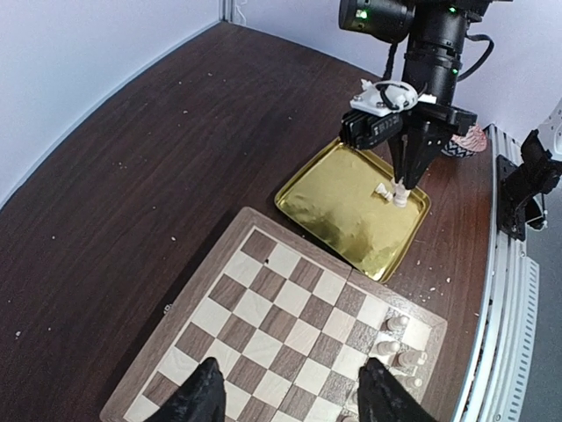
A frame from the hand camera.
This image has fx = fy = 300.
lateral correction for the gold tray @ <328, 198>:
Right
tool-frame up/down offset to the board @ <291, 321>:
126 millimetres down
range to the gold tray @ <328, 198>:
397 millimetres
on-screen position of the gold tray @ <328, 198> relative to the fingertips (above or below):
Above
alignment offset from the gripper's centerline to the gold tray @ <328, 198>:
49 millimetres to the right, then 50 millimetres down
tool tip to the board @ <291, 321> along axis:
158 millimetres
